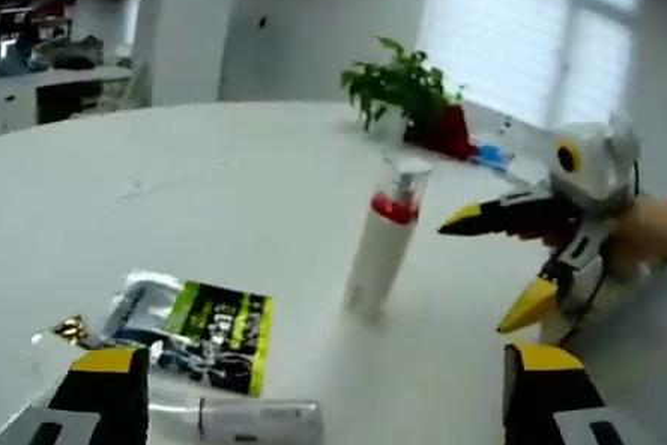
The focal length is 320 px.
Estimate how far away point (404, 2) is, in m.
2.26
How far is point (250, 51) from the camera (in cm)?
334.4
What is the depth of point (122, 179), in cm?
47.8
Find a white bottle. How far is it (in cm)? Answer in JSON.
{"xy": [391, 214], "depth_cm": 26.5}
